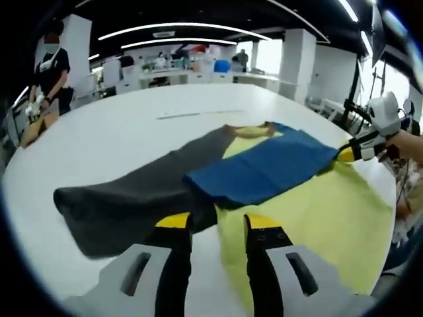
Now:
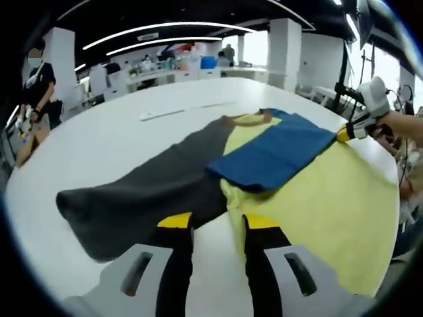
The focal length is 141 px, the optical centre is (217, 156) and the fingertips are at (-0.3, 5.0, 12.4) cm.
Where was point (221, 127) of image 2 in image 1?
[222, 136]
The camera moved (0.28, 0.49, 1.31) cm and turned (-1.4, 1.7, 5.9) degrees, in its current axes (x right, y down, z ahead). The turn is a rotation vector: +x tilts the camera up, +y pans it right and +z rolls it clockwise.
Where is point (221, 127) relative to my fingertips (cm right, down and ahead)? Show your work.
In image 1: (222, 136)
Lens distortion: small
With the camera's turn undone = (222, 136) rotated by (1.4, -1.7, -5.9) degrees = (216, 132)
Parallax in x = 216 − 221 = -5 px, too small to triangulate
Depth by eye ≈ 27.8 cm
Right of the camera ≈ 0.8 cm
Down from the camera ≈ -6.0 cm
Offset = (right, down, depth) − fingertips = (0.8, -6.0, 27.8) − (-0.3, 5.0, 12.4) = (1.1, -11.0, 15.4) cm
Would closing now pinch that exact spot? no
